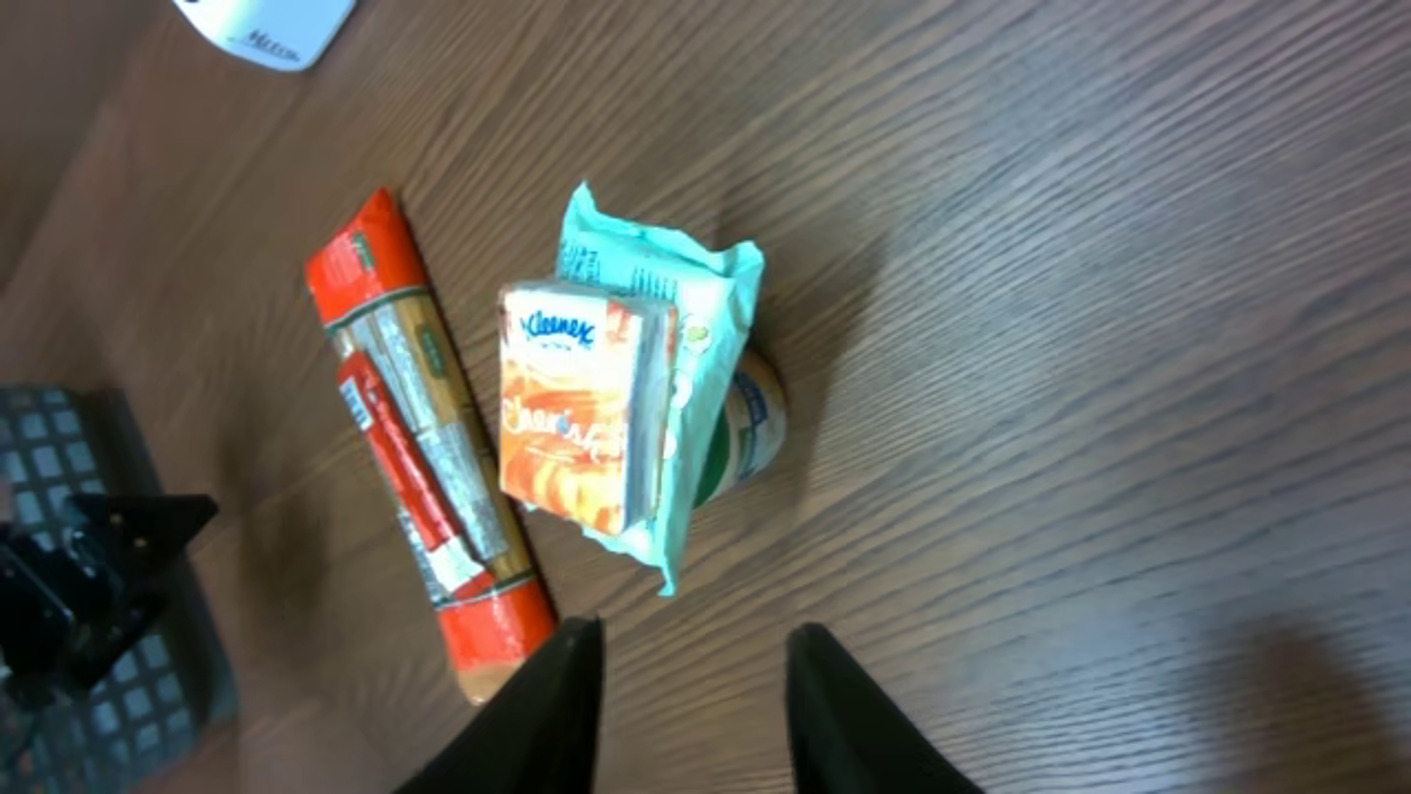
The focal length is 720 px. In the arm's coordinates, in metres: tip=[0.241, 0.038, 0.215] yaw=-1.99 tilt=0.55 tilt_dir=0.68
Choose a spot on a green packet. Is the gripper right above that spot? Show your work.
Green packet: pixel (629, 256)
Spot straight below the gripper: (968, 391)
Gap right in the image: about -0.092 m
Gap up in the image: about 0.052 m
Image right, in the arm's axes = (cos(yaw), sin(yaw)) = (cos(-1.99), sin(-1.99)) = (-0.407, -0.913)
Image up, in the arm's axes = (-sin(yaw), cos(yaw)) = (0.913, -0.407)
Move = gap right * image right + gap up * image up = -0.092 * (-0.407, -0.913) + 0.052 * (0.913, -0.407) = (0.085, 0.063) m
Target = tip + move = (0.241, 0.038) + (0.085, 0.063) = (0.326, 0.101) m
Length of the move = sqrt(0.085^2 + 0.063^2) = 0.106 m
Lined up (within 0.02 m)? 0.106 >= 0.02, so no
